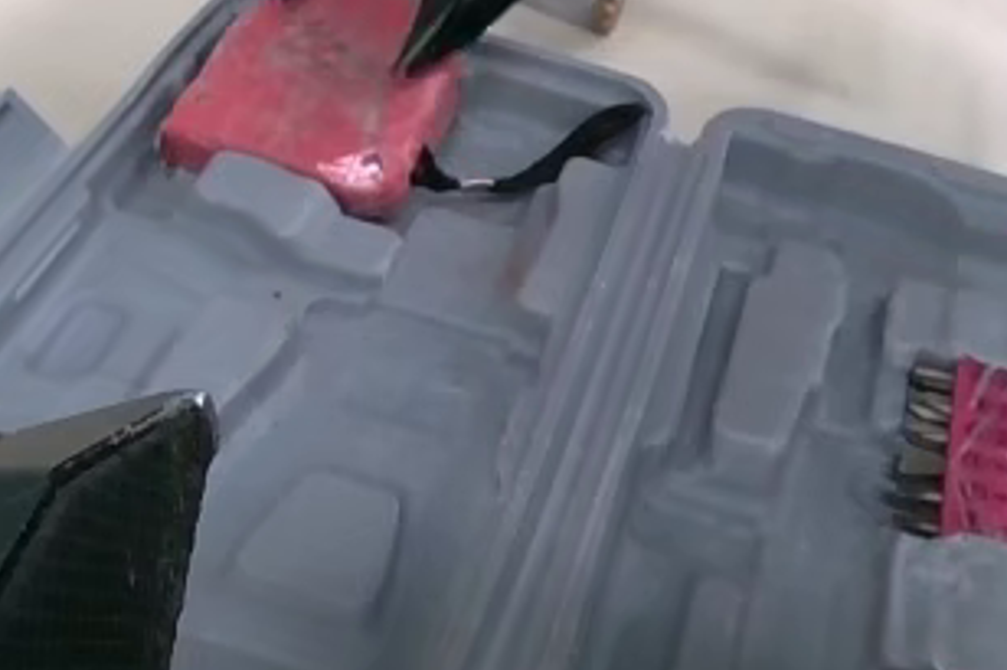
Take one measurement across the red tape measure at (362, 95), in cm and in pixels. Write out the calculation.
Real size ~ 5.9 cm
Opposite edges: (214, 56), (448, 118)
Size in the image = sqrt((448 - 214)**2 + (118 - 56)**2) = 242 px
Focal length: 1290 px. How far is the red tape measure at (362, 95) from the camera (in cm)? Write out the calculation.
Distance = focal length * real size / size in the image = 1290 * 5.9 / 242 = 31.5 cm
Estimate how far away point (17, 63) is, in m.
0.332
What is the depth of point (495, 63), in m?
0.328
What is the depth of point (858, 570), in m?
0.243
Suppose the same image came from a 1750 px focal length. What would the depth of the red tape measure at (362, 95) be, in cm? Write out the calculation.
Distance = focal length * real size / size in the image = 1750 * 5.9 / 242 = 42.7 cm
